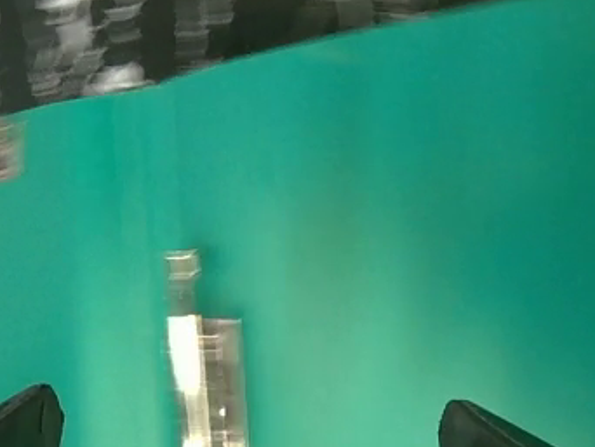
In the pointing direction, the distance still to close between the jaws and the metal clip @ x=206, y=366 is 4.4 in.
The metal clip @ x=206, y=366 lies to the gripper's left.
